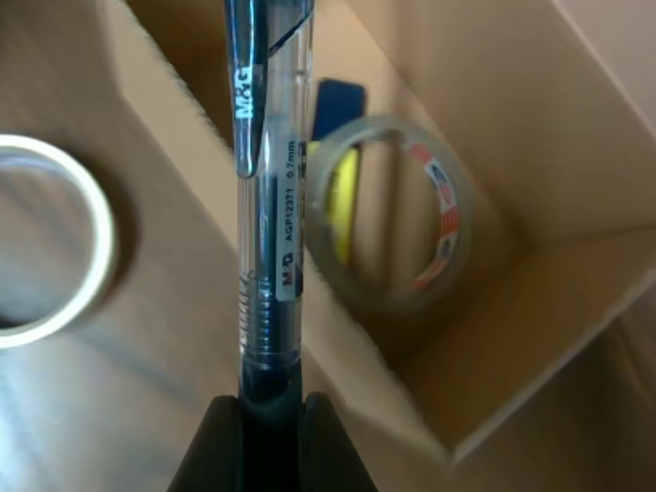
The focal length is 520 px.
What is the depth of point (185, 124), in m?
0.188
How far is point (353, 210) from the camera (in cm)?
26.6
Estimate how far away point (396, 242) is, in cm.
26.9
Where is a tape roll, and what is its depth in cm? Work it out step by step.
Location: (427, 151)
Edge pixels: (388, 117), (388, 311)
Apparent span = 311 - 117 = 194 px
Real span ≈ 9.7 cm
Depth = focal length · real span / apparent span = 520 · 9.7 / 194 = 26.0 cm
